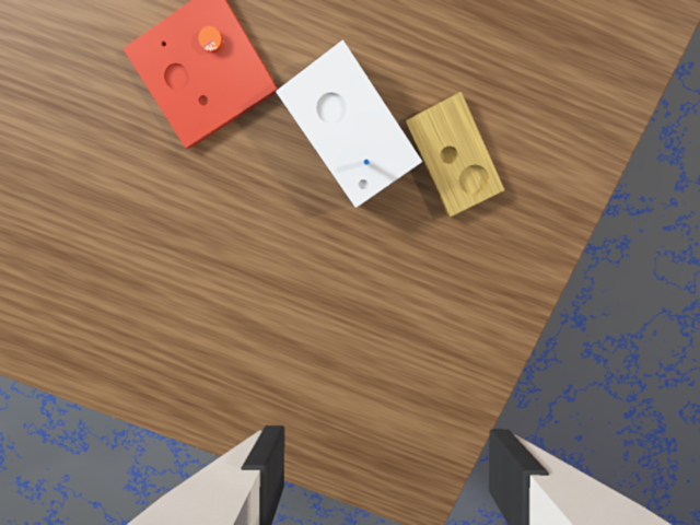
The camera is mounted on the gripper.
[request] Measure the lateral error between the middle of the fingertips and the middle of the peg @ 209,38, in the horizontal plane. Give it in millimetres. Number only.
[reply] 240
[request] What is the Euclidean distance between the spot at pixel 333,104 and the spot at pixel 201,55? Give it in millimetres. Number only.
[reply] 122
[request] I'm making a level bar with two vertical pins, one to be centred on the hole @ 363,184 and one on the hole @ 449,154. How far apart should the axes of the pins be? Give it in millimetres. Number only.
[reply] 76
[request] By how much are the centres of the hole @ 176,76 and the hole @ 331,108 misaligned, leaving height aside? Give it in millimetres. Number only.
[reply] 136
